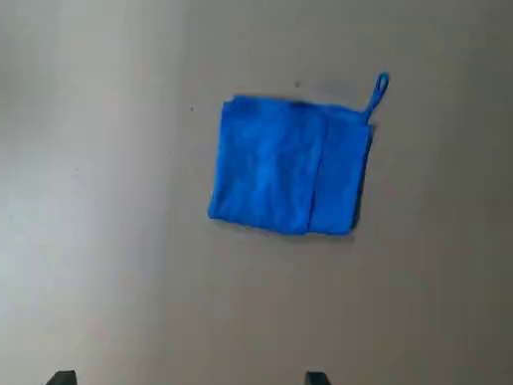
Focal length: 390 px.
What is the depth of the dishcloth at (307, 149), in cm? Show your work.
Physical size ~ 17.4 cm
Opposite edges: (218, 139), (366, 157)
Size in the image = sqrt((366 - 218)**2 + (157 - 139)**2) = 149 px
Depth = focal length * physical size / size in the image = 390 * 17.4 / 149 = 45.5 cm
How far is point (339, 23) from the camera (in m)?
0.415
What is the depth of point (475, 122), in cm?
43.9
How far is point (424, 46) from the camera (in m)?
0.419
